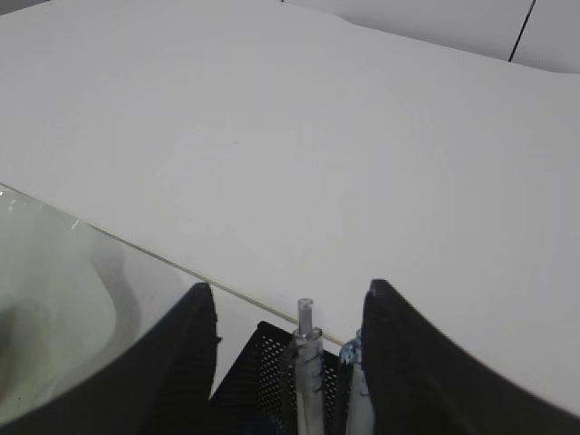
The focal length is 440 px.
Measured point to point, the surface at <531, 390> and the surface at <228, 77> are 46.0 cm apart.
In camera coordinates, the surface at <148, 263> has a depth of 32.8 cm.
Between the surface at <94, 367> and the surface at <562, 116>, the one closer to the camera is the surface at <94, 367>.
Of the surface at <132, 121> and the surface at <228, 77>, the one with the larger depth is the surface at <228, 77>.
Measured from the camera, the surface at <176, 124> is 47.5 cm away.
From the lens, the surface at <531, 390> is about 27.1 cm away.
